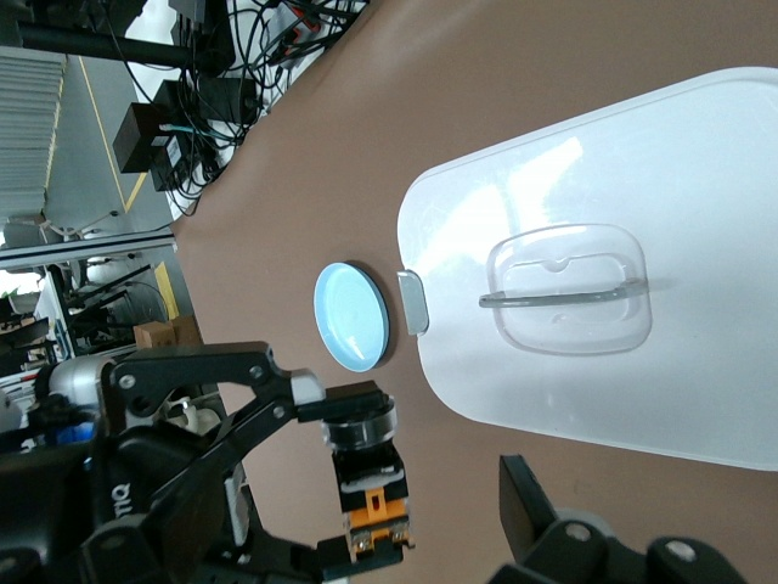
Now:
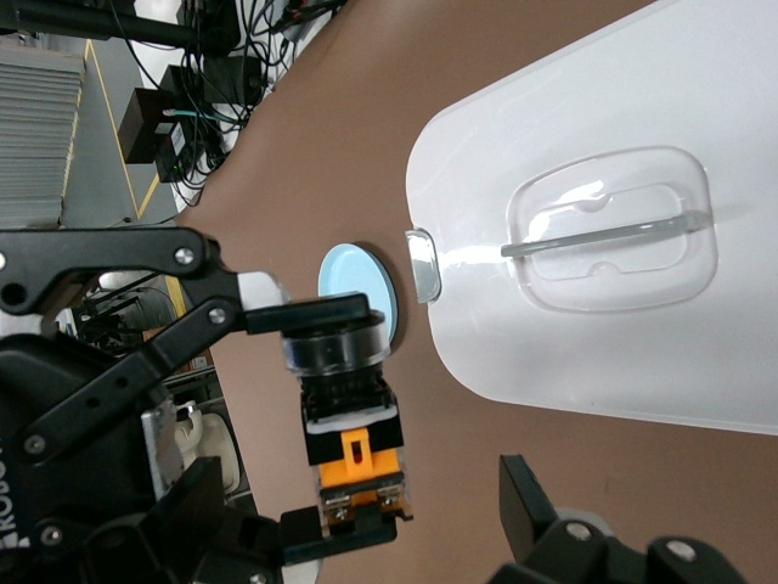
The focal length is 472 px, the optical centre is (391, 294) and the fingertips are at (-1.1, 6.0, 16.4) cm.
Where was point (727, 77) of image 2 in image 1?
[659, 178]
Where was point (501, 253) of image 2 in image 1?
[480, 303]
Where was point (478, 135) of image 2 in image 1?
[461, 196]
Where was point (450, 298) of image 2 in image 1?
[436, 332]
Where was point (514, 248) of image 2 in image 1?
[491, 301]
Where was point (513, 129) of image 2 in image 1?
[491, 195]
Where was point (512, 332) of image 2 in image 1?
[490, 365]
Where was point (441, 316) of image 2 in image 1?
[429, 347]
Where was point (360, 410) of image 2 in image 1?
[378, 473]
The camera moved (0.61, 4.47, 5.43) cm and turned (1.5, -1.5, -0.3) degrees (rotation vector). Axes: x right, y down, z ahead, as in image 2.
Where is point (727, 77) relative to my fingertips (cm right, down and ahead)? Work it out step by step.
Match in image 1: (659, 178)
Lens distortion: small
Without the rotation = (659, 178) rotated by (-1.5, 1.5, 0.3) degrees = (674, 191)
Disparity in y = 191 - 77 = 114 px
Pixels from centre = 191 - 294 = -103 px
Depth = (focal length · move down - pixels from centre · move ahead) / disparity = (472 · 4.47 - (-103) · 5.43) / 114 = (2109.84 - (-559.29)) / 114 = 2669.13 / 114 = 23.4 cm
Right of the camera ≈ 16.8 cm
Down from the camera ≈ -10.9 cm
From the fingertips = (right, down, depth) - fingertips = (16.8, -10.9, 23.4) - (-1.1, 6.0, 16.4) = (17.9, -16.9, 7.0) cm
Between the fingers? no
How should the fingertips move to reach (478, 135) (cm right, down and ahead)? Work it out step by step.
Match in image 1: (461, 196)
Lens distortion: small
Without the rotation = (461, 196) rotated by (-1.5, 1.5, 0.3) degrees = (474, 209)
Disparity in y = 209 - 135 = 74 px
Pixels from centre = 209 - 294 = -85 px
Depth = (focal length · move down - pixels from centre · move ahead) / disparity = (472 · 4.47 - (-85) · 5.43) / 74 = (2109.84 - (-461.55)) / 74 = 2571.39 / 74 = 34.7 cm
Right of the camera = (x - centre x) · depth / focal length = (478 - 391) · 34.7 / 472 = 6.4 cm
Down from the camera = (y - centre y) · depth / focal length = (135 - 294) · 34.7 / 472 = -11.7 cm
From the fingertips = (right, down, depth) - fingertips = (6.4, -11.7, 34.7) - (-1.1, 6.0, 16.4) = (7.5, -17.7, 18.3) cm
Between the fingers? no
